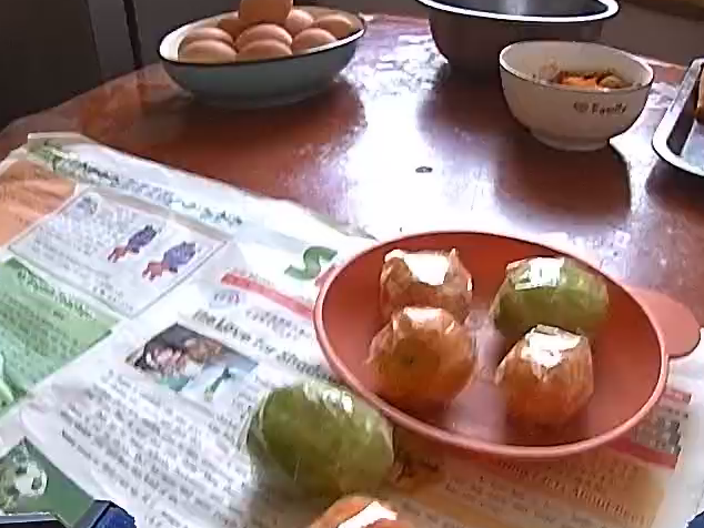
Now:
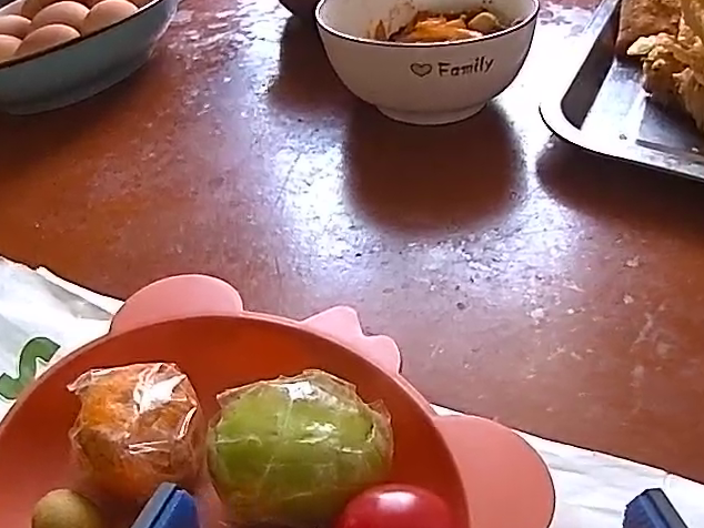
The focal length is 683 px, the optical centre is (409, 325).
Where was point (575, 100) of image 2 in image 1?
[674, 141]
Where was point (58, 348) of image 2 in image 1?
[337, 253]
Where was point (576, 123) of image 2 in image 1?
[676, 155]
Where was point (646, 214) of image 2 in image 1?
out of view
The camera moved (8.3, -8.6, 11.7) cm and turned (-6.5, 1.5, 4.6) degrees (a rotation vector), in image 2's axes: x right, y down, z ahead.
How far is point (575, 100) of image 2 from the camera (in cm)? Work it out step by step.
Same point in image 1: (674, 141)
Lens distortion: too large to triangulate
Estimated depth ≈ 33.7 cm
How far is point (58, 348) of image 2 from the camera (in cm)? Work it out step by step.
Same point in image 1: (337, 253)
Lens distortion: too large to triangulate
Estimated depth ≈ 24.2 cm
